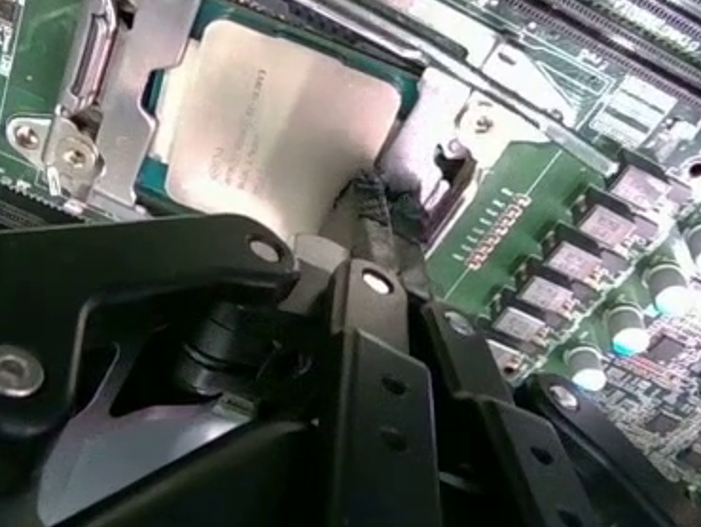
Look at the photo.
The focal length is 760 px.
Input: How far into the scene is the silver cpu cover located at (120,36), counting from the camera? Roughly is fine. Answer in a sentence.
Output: Looking through the camera, the silver cpu cover located at (120,36) is about 14 centimetres away.
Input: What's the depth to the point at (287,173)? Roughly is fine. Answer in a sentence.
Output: In camera coordinates, the point at (287,173) has a depth of 15 centimetres.
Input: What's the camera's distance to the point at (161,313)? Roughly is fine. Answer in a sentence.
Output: Looking through the camera, the point at (161,313) is about 10 centimetres away.
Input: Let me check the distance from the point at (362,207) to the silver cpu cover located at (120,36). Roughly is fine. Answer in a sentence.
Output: From the point at (362,207) to the silver cpu cover located at (120,36) it is 6 centimetres.
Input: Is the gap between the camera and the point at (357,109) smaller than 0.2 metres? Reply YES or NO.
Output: YES.
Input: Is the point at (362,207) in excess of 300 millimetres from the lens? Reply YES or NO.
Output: NO.
